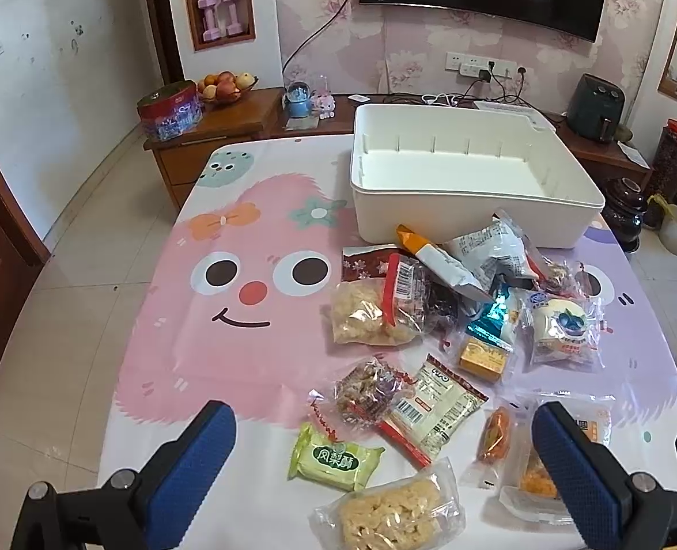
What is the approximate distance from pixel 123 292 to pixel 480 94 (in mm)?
1827

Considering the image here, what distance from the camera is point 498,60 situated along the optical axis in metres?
1.30

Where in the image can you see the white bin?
(473, 190)

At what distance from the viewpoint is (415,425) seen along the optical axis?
0.27 metres

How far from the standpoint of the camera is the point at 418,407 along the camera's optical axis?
0.28m

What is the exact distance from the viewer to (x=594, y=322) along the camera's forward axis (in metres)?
0.30

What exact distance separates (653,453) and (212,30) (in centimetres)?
183.9

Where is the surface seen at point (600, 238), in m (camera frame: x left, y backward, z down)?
(-0.380, -0.417, -0.063)

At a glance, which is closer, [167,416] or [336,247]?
[167,416]

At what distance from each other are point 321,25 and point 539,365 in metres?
1.55

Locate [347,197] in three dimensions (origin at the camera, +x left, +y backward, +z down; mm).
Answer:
(-11, -496, -109)

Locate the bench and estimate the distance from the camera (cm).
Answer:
(163,351), 35.5 cm

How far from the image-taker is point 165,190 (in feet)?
5.88

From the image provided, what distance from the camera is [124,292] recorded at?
132.4 centimetres

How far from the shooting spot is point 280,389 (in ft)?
1.04

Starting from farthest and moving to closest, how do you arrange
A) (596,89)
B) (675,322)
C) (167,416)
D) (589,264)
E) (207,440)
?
1. (596,89)
2. (675,322)
3. (589,264)
4. (167,416)
5. (207,440)

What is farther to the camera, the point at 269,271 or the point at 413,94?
the point at 413,94

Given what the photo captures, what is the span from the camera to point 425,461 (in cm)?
25.5

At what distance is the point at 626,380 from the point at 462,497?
0.23 metres
